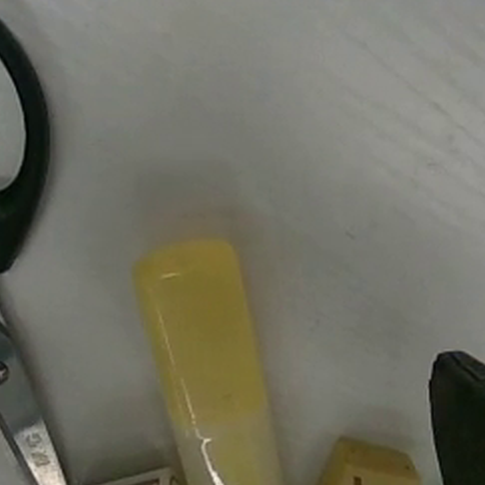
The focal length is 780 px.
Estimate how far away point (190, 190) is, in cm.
17.5
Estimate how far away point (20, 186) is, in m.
0.167
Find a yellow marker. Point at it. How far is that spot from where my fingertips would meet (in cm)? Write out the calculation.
Where the fingertips would meet: at (203, 362), depth ≈ 14.9 cm
Yellow marker: at (188, 282), depth ≈ 16.8 cm
Forward = object depth − fingertip depth = 16.8 − 14.9 = 1.9 cm
Right of the fingertips ≈ -0.4 cm
Down from the fingertips ≈ -1.5 cm
Straight-line distance = √(forward² + right² + down²) = √(1.9² + (-0.4)² + (-1.5)²) = 2.5 cm
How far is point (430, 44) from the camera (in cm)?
16.7
